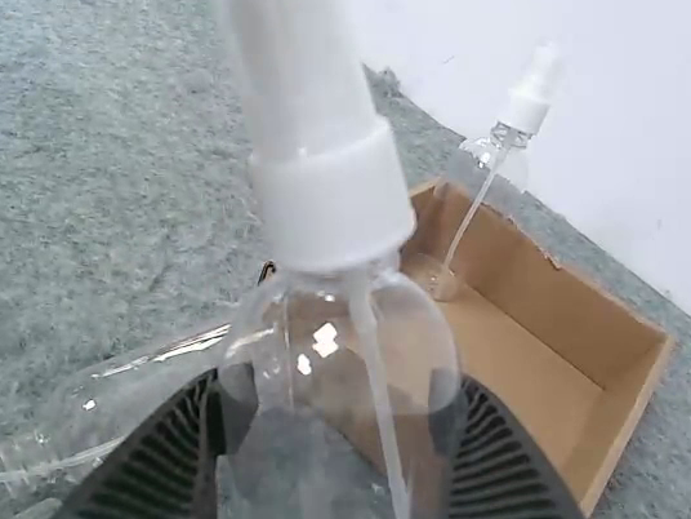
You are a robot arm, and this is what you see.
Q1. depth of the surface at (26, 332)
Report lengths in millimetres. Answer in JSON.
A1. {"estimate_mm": 242}

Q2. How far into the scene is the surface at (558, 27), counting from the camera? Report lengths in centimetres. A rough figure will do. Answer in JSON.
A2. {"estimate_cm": 46}

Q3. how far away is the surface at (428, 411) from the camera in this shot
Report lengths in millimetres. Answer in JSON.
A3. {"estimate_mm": 106}

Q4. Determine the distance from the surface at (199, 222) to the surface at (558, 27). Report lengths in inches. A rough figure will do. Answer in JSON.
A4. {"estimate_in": 13}

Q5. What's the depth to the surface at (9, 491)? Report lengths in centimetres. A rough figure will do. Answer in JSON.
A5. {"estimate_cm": 20}

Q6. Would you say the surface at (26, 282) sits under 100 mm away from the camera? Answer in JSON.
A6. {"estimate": false}

